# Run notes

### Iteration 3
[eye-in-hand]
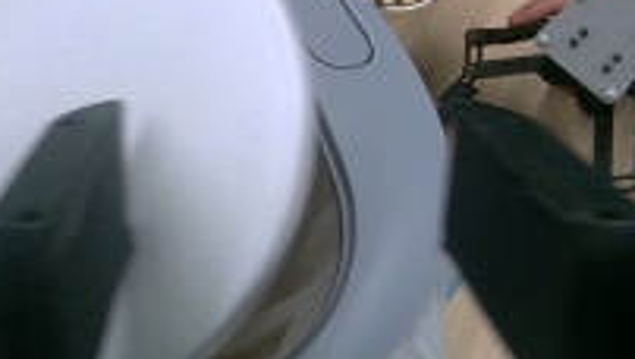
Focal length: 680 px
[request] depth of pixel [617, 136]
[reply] About 48.1 cm
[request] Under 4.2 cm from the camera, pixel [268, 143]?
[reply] No
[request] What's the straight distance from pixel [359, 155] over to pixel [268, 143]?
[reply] About 8.5 cm

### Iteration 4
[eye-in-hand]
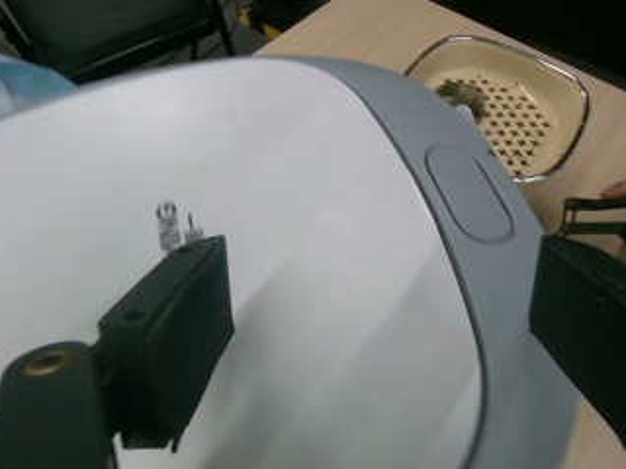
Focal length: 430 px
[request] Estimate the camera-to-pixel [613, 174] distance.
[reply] About 45.6 cm
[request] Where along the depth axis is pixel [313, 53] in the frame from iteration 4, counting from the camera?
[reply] About 56.6 cm
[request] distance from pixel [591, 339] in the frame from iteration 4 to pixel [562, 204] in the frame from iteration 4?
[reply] About 42.8 cm
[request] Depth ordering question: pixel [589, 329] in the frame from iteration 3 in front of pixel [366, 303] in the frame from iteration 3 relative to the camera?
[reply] Yes
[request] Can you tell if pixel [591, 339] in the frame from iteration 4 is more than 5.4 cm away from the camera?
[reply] Yes
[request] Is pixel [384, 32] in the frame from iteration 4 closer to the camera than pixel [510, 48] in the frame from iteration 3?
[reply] No
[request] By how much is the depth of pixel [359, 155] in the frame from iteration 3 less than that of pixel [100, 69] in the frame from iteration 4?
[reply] 78.5 cm
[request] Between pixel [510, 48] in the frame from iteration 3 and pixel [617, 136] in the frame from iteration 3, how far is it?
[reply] About 9.2 cm
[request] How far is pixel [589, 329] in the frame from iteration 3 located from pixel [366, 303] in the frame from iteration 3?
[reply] About 8.8 cm
